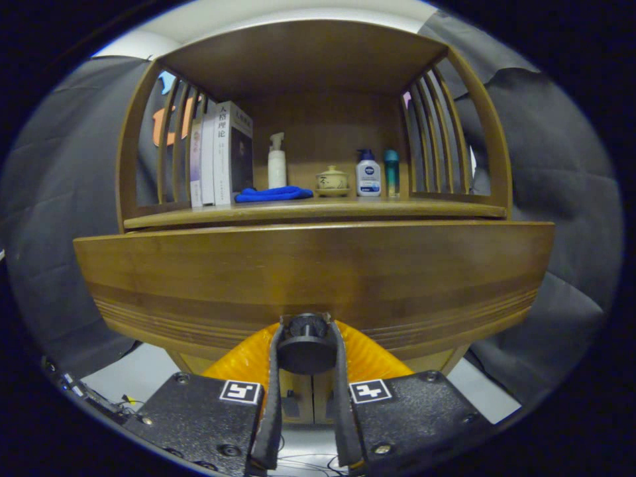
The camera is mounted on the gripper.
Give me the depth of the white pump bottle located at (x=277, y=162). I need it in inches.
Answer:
Its depth is about 18.6 in.
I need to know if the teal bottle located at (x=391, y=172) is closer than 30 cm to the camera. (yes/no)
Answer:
No
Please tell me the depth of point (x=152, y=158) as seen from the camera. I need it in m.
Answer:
Maybe 0.742 m.
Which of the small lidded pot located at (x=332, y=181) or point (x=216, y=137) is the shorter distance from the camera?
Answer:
Point (x=216, y=137), it seems.
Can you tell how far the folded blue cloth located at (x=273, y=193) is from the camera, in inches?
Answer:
Looks like 16.1 in.
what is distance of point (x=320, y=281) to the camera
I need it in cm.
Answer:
Its depth is about 15.7 cm.
